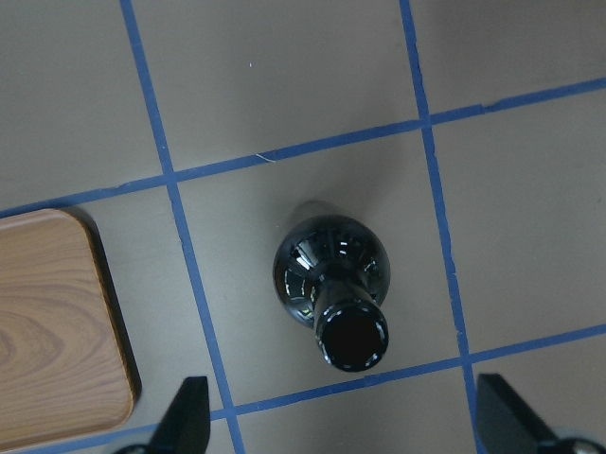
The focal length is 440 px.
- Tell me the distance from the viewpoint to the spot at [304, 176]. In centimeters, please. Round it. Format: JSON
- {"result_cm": 41}
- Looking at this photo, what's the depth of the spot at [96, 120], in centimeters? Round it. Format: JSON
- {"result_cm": 40}
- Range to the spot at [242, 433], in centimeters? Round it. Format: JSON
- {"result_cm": 45}
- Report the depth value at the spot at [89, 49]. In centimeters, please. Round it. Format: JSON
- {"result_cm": 39}
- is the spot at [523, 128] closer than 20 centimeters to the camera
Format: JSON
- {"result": false}
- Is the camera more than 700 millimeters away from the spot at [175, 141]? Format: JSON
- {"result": false}
